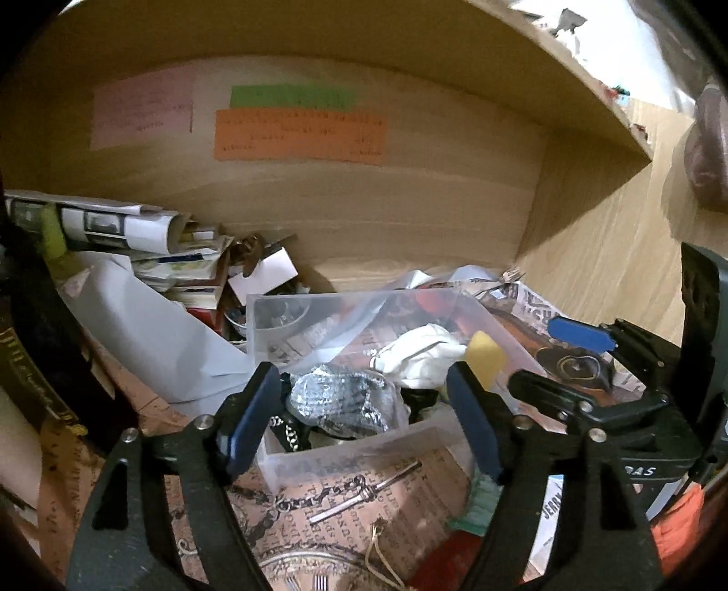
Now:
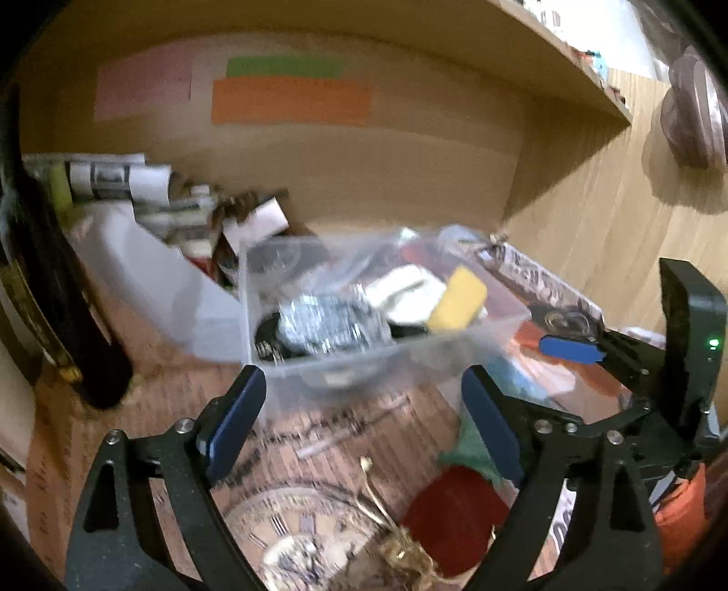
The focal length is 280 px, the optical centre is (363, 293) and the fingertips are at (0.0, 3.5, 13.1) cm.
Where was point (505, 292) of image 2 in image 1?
[522, 352]
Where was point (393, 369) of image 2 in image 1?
[406, 436]
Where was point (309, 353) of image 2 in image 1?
[322, 428]
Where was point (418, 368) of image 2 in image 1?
[432, 432]
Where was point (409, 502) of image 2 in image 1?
[417, 564]
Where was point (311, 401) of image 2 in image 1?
[323, 468]
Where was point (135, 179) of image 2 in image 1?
[131, 230]
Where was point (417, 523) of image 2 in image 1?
[425, 585]
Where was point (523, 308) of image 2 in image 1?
[539, 367]
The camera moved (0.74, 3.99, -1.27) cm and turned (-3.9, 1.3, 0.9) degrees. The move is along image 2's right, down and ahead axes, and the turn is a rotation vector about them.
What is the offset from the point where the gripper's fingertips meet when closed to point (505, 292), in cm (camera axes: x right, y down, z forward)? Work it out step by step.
Match in image 1: (522, 352)
Lens distortion: too large to triangulate
Depth by eye: about 27.1 cm
Right of the camera: about 15.1 cm
Down from the camera: about -0.1 cm
Offset = (right, down, depth) - fingertips = (15.1, -0.1, 27.1) - (0.0, 3.5, 13.1) = (15.1, -3.6, 14.0) cm
Between the fingers? no
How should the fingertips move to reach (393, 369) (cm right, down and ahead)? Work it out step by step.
Match in image 1: (406, 436)
Lens distortion: too large to triangulate
Depth by eye: about 20.1 cm
Right of the camera: about 2.2 cm
Down from the camera: about 5.6 cm
Offset = (right, down, depth) - fingertips = (2.2, 5.6, 20.1) - (0.0, 3.5, 13.1) = (2.2, 2.1, 7.0) cm
Between the fingers? no
